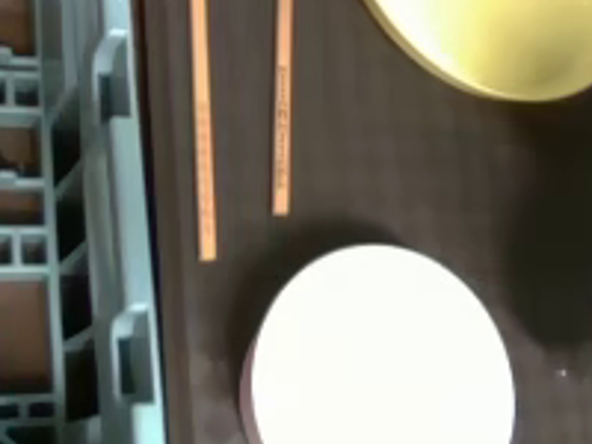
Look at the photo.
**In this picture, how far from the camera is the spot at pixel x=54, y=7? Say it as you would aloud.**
fifteen inches

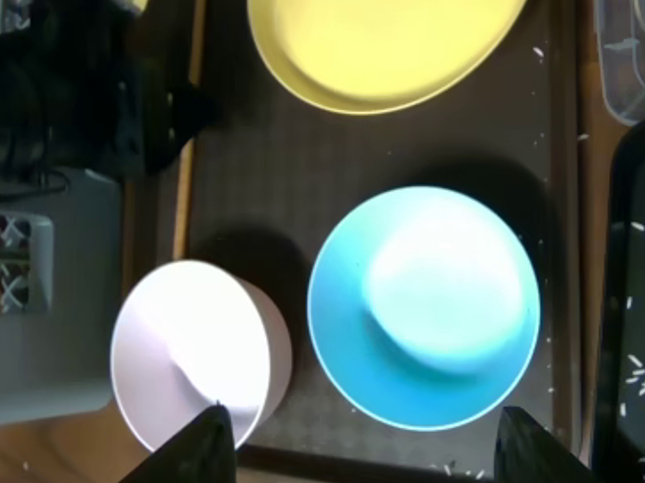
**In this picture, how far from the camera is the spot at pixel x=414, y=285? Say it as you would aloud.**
thirteen inches

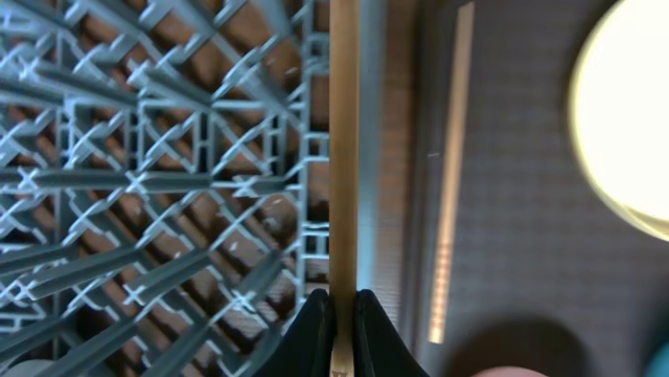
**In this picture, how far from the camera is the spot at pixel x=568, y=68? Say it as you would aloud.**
nine inches

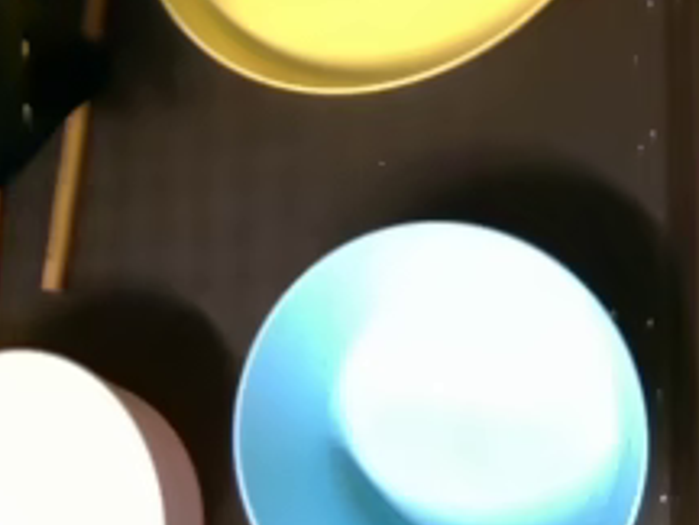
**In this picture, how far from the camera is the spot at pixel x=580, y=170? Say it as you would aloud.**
thirteen inches

